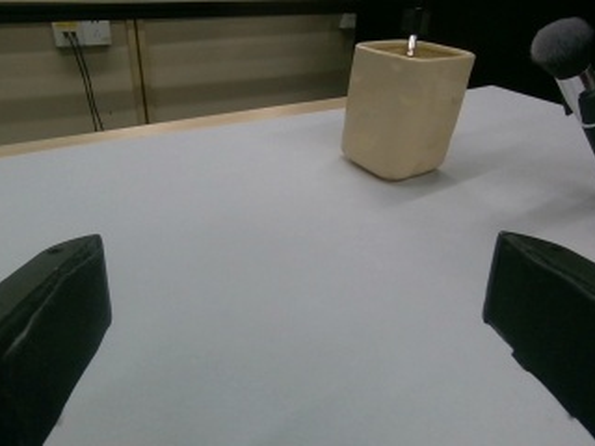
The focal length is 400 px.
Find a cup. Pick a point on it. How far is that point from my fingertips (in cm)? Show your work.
Where the fingertips would meet: at (293, 246), depth ≈ 11.2 cm
Cup: at (406, 93), depth ≈ 32.0 cm
Forward = object depth - fingertip depth = 32.0 - 11.2 = 20.8 cm
Right of the fingertips ≈ 11.0 cm
Down from the fingertips ≈ -10.9 cm
Total distance = √(forward² + right² + down²) = √(20.8² + 11.0² + (-10.9)²) = 25.9 cm
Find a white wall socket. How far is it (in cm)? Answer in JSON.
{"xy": [93, 32], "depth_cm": 127.8}
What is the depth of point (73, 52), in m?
1.287
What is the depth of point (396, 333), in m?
0.217
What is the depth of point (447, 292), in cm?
24.6
